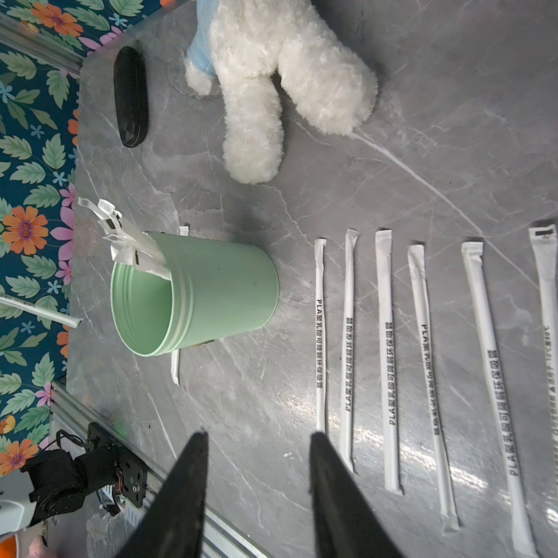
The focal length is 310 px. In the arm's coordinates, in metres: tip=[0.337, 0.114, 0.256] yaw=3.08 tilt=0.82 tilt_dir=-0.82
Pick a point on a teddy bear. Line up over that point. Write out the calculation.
Teddy bear: at (270, 72)
Going straight down, the gripper lands at: (415, 347)
Error right in the picture ≈ -0.116 m
Error up in the picture ≈ 0.257 m
Picture right, in the arm's axes = (cos(yaw), sin(yaw)) = (cos(3.08), sin(3.08)) = (-0.998, 0.062)
Picture up, in the arm's axes = (-sin(yaw), cos(yaw)) = (-0.062, -0.998)
Move = error right × picture right + error up × picture up = -0.116 × (-0.998, 0.062) + 0.257 × (-0.062, -0.998) = (0.100, -0.264) m
Goal = tip + move = (0.337, 0.114) + (0.100, -0.264) = (0.437, -0.150) m
Distance to move = √(0.100² + (-0.264)²) = 0.282 m
Lined up to begin with (within 0.02 m)? 0.282 ≥ 0.02, so no
